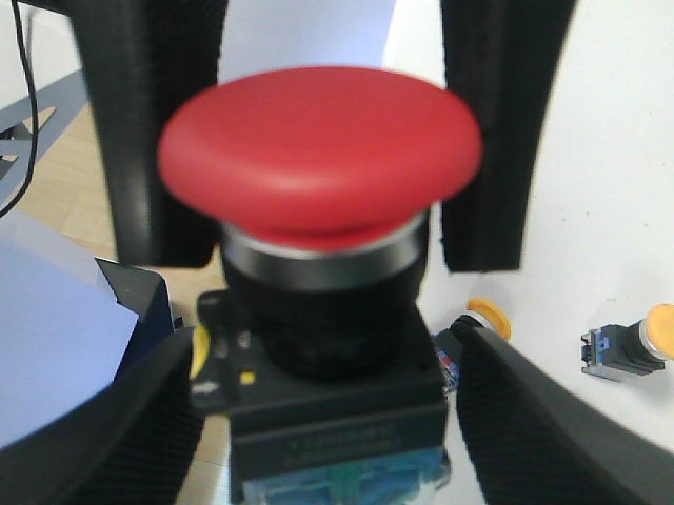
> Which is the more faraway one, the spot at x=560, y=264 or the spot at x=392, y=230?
the spot at x=560, y=264
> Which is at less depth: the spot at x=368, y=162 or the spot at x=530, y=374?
the spot at x=368, y=162
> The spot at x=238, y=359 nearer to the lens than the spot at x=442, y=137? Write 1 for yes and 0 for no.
0
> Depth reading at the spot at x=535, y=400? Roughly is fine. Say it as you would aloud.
three inches
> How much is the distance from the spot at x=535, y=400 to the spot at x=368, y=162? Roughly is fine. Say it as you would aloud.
two inches
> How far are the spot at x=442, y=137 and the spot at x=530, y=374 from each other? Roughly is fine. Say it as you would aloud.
two inches
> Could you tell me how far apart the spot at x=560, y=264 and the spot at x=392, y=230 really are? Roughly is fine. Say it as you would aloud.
fifteen inches
